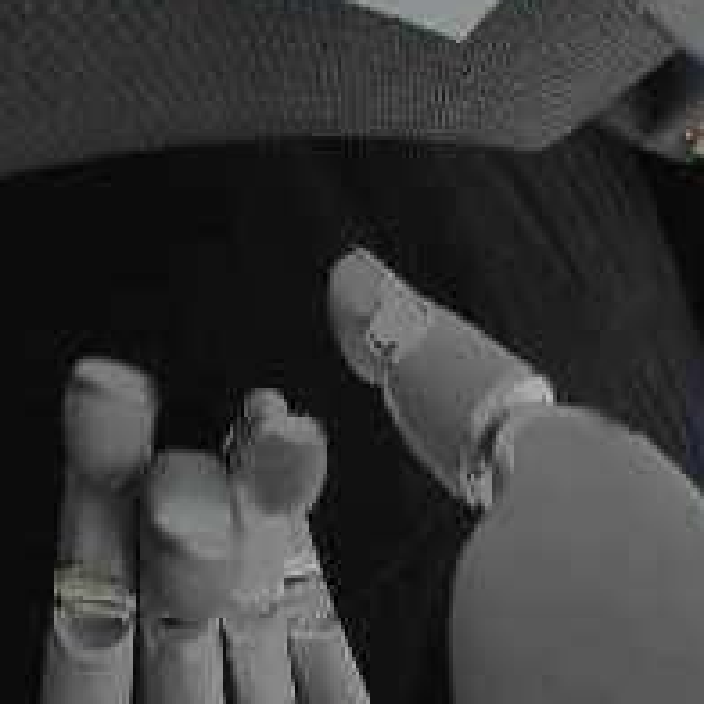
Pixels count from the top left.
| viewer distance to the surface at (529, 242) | 174 centimeters |
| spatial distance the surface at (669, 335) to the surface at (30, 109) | 312 centimeters |
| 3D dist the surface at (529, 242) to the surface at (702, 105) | 73 centimeters |
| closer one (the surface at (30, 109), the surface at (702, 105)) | the surface at (30, 109) |
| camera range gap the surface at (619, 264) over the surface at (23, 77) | 207 centimeters |
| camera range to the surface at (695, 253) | 283 centimeters |
